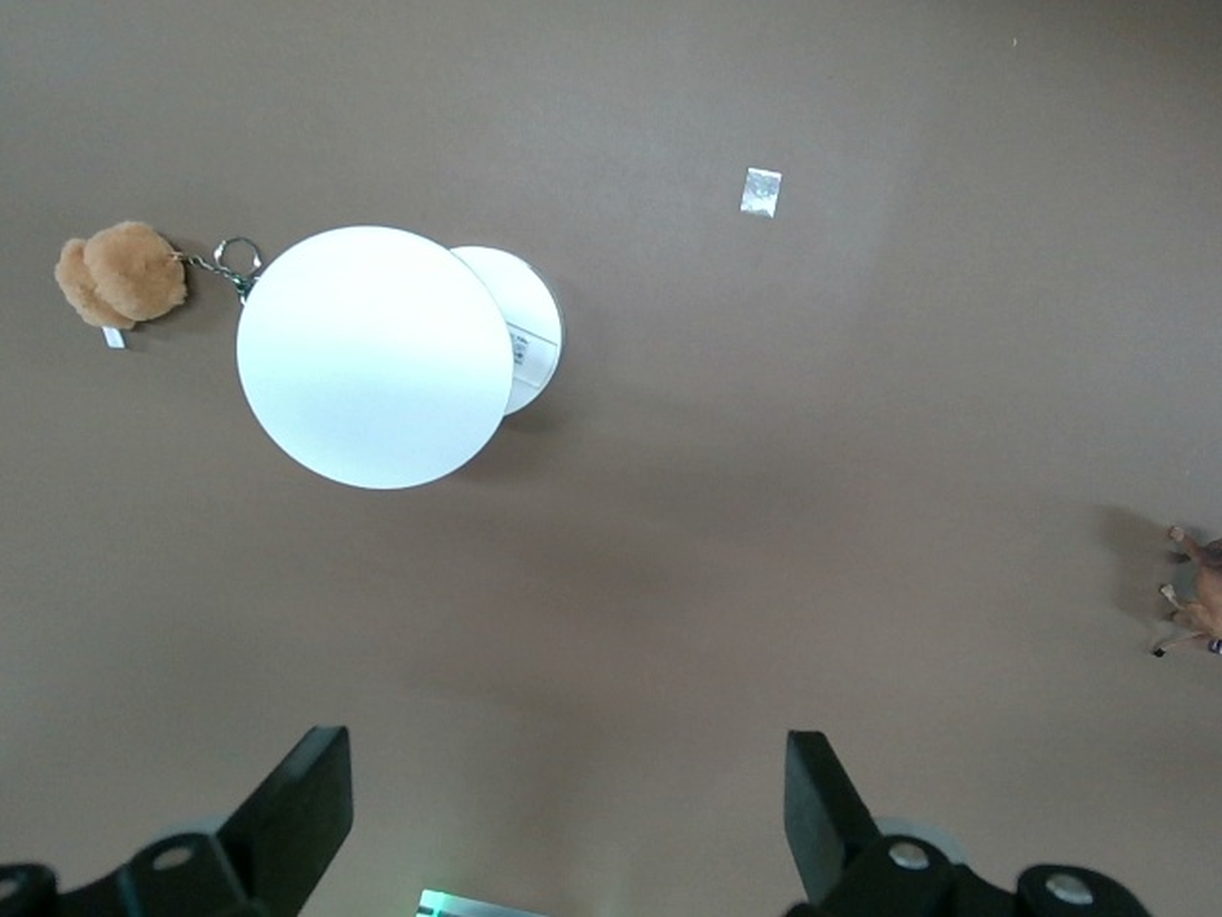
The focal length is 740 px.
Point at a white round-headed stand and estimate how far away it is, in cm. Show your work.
Position in the image: (373, 360)
Endpoints: (370, 487), (420, 238)
Size in the image = √((420 − 370)² + (487 − 238)²) = 254 px
Physical size ≈ 11.5 cm
Depth = focal length × physical size / size in the image = 740 × 11.5 / 254 = 33.5 cm
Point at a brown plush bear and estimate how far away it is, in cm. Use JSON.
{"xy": [121, 276], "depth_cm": 48.1}
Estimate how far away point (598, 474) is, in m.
0.566
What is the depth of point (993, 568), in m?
0.591
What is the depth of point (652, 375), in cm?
54.7
